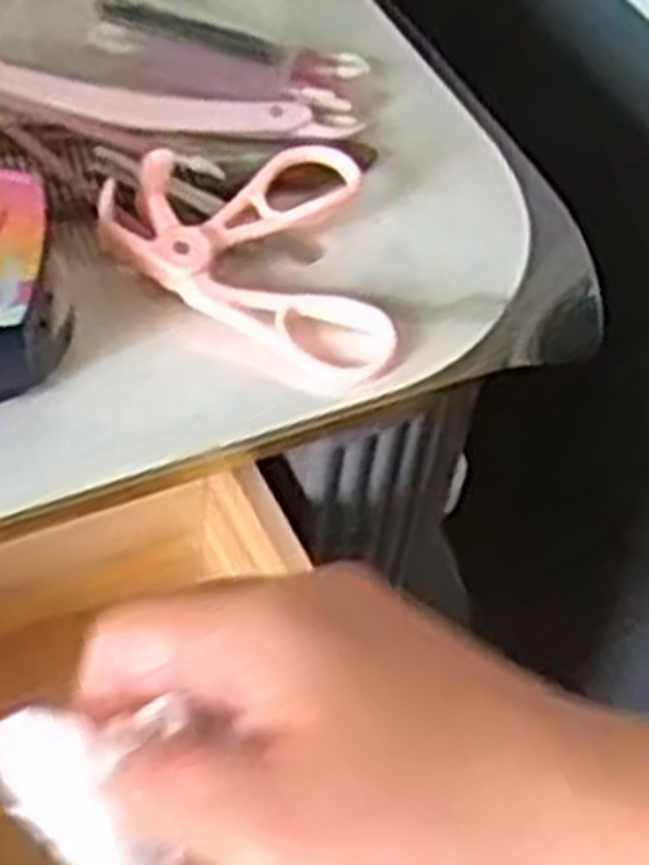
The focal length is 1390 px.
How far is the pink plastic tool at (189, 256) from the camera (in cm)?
41.8
